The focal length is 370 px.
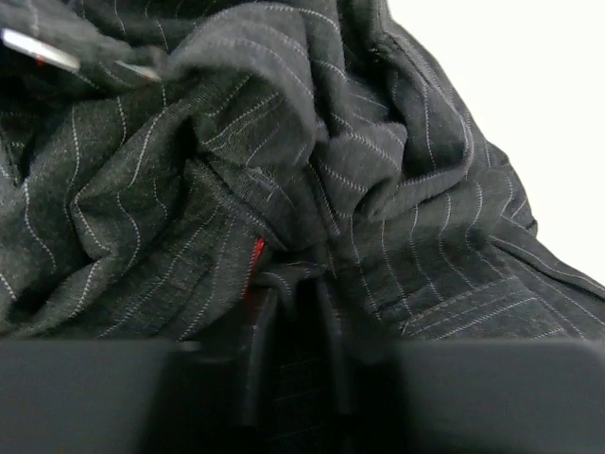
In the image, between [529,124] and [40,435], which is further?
[529,124]

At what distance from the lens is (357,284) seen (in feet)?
0.386

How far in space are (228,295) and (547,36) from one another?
0.732ft

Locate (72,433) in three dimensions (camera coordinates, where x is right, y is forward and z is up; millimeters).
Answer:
(-23, 37, -20)

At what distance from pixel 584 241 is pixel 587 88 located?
3.51 inches

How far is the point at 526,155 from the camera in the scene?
0.207 metres

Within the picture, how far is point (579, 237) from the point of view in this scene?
0.219m

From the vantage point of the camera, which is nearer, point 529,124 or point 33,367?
point 33,367

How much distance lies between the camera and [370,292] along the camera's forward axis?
11.5 centimetres

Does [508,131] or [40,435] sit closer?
[40,435]

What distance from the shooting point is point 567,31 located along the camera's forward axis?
20.4 cm

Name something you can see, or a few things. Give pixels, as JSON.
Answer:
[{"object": "pinstriped shirt", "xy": [284, 142]}]

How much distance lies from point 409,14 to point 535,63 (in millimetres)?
78

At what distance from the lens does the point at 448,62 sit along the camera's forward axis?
193 millimetres

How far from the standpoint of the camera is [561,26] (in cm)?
20.3

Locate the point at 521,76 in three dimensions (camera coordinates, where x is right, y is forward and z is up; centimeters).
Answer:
(12.0, 20.1, 8.5)

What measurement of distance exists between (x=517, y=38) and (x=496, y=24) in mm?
15

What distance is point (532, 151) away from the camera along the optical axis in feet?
0.682
